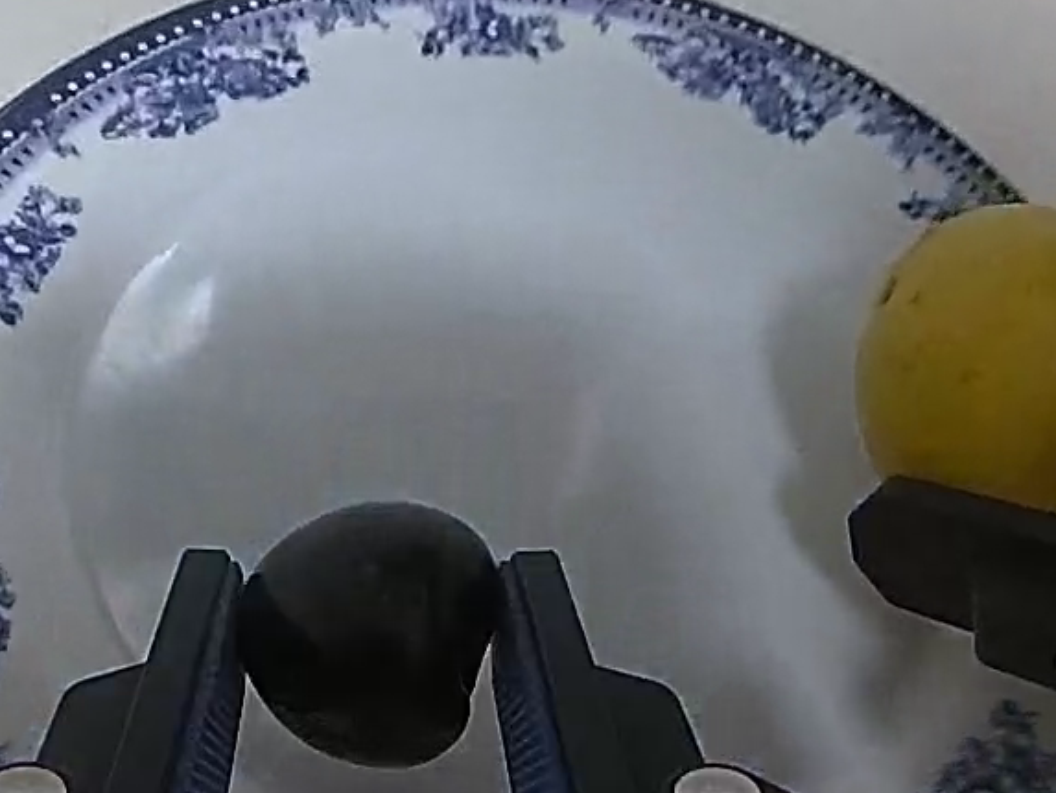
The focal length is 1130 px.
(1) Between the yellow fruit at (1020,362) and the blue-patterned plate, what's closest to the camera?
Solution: yellow fruit
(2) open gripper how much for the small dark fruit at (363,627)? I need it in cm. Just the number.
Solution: 2.5
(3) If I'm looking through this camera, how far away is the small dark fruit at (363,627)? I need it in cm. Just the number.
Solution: 10.5
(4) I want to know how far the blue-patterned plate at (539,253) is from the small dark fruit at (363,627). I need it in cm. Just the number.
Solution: 10.3
